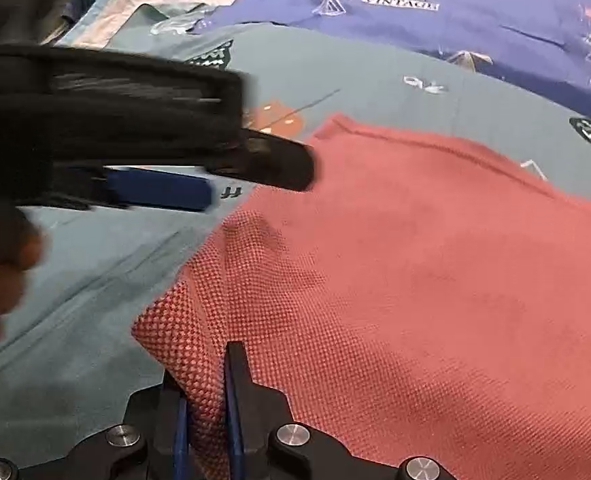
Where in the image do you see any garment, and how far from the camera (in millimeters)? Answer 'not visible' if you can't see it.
x=477, y=348, 162 mm

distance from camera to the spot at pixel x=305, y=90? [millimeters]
Around 396 mm.

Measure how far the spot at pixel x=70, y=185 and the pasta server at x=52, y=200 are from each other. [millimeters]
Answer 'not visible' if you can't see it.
not visible

